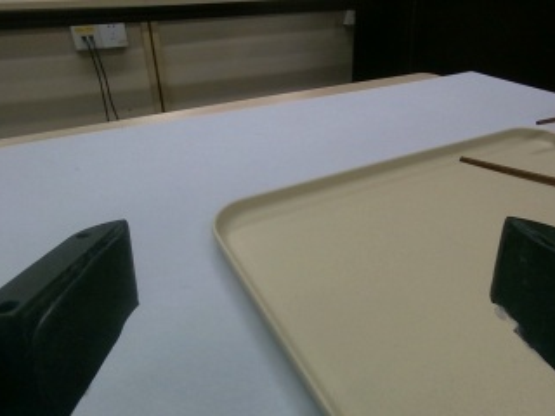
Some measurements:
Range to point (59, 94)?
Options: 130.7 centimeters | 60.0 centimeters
130.7 centimeters
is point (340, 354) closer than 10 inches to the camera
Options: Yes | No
Yes
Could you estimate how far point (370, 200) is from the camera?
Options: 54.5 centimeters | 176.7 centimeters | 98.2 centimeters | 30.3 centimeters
30.3 centimeters
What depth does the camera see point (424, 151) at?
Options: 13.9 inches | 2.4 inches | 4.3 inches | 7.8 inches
13.9 inches
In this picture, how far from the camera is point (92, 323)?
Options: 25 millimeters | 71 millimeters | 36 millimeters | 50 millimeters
71 millimeters
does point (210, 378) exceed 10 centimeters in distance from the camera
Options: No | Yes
Yes
